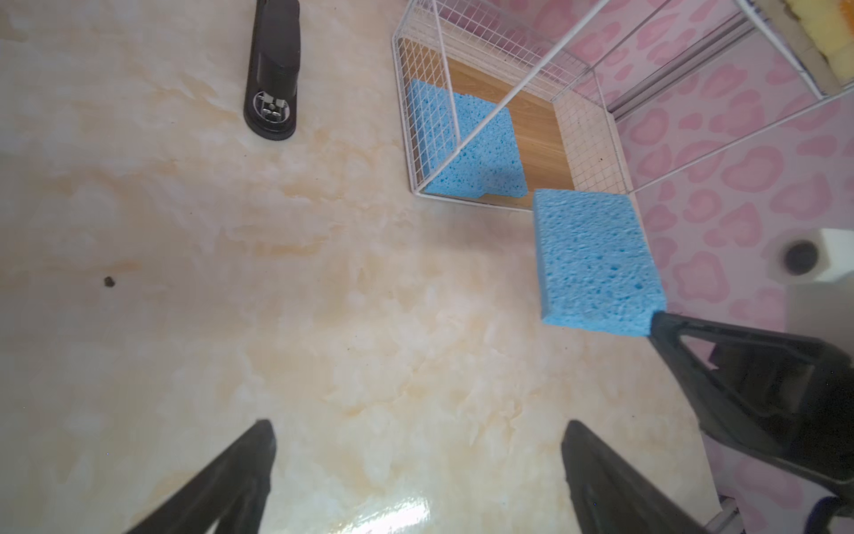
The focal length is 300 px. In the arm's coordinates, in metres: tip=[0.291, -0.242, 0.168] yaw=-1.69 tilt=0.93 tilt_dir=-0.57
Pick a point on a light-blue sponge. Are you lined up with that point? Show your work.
Light-blue sponge: at (600, 282)
Going straight down, the gripper lands at: (305, 405)
Gap right in the picture ≈ 0.156 m
Gap up in the picture ≈ 0.074 m
Picture right, in the arm's axes = (cos(yaw), sin(yaw)) = (cos(-1.69), sin(-1.69)) = (-0.119, -0.993)
Picture up, in the arm's axes = (-sin(yaw), cos(yaw)) = (0.993, -0.119)
Move = gap right × picture right + gap up × picture up = 0.156 × (-0.119, -0.993) + 0.074 × (0.993, -0.119) = (0.055, -0.164) m
New position = tip + move = (0.291, -0.242) + (0.055, -0.164) = (0.346, -0.406) m
Distance to move = √(0.055² + (-0.164)²) = 0.173 m
Lined up (within 0.02 m)? 0.173 ≥ 0.02, so no
